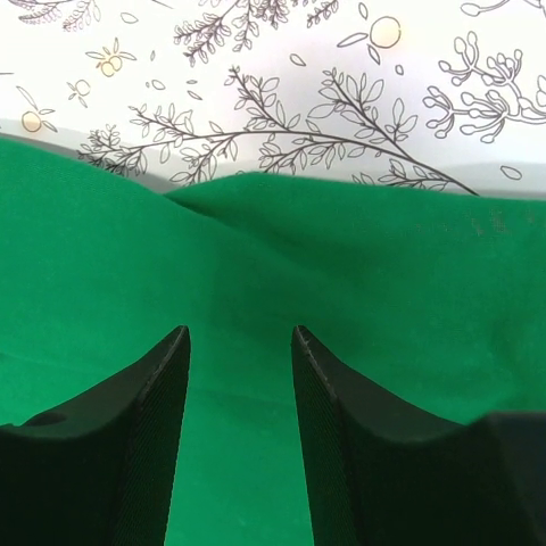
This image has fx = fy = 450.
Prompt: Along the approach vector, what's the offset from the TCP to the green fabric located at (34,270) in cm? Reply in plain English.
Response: It's 4.4 cm.

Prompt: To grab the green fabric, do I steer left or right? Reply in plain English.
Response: Easy: left.

